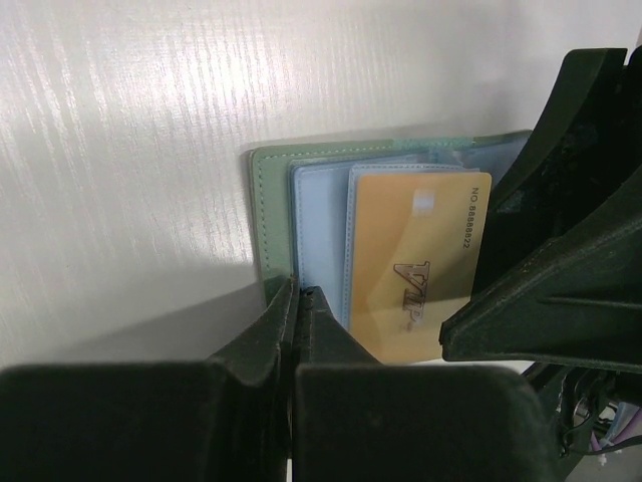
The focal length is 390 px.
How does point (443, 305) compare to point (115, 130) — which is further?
point (443, 305)

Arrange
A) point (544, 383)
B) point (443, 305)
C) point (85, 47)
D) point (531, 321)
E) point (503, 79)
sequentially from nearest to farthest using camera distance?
point (85, 47)
point (531, 321)
point (443, 305)
point (503, 79)
point (544, 383)

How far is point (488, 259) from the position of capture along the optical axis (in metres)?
0.162

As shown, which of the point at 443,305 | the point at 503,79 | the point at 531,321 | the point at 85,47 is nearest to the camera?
the point at 85,47

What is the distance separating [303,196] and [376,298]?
1.86 inches

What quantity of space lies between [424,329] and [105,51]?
0.142 metres

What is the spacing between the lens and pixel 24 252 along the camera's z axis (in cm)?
10.3

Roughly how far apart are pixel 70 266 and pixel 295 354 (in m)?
0.072

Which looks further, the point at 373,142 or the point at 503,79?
the point at 503,79

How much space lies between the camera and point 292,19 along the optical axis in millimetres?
137

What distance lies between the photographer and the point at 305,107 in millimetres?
145

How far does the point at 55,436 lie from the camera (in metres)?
0.030

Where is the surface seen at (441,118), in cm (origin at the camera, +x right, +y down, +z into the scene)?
(5.7, -6.2, 19.0)

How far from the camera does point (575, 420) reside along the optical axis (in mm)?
350

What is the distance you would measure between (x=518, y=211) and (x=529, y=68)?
4.81 inches

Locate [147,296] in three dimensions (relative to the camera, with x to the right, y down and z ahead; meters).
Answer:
(-0.055, 0.016, 0.123)

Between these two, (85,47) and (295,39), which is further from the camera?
(295,39)

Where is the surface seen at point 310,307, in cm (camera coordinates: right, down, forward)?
(-0.4, 1.8, 11.6)

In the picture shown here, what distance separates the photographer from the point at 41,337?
10.8cm

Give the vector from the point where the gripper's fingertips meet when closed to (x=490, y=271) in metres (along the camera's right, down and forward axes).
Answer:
(0.076, -0.008, 0.015)

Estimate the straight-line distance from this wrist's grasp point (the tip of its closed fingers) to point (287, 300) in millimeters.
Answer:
28

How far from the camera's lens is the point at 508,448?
0.097 ft

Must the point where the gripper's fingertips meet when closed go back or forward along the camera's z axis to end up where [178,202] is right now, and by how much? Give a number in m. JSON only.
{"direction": "back", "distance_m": 0.025}

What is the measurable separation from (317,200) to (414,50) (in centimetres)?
9.0

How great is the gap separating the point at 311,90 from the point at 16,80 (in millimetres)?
89

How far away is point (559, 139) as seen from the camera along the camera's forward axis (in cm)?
15.0

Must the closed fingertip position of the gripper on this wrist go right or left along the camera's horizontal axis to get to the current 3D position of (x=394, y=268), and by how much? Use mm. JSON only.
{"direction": "right", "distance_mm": 33}
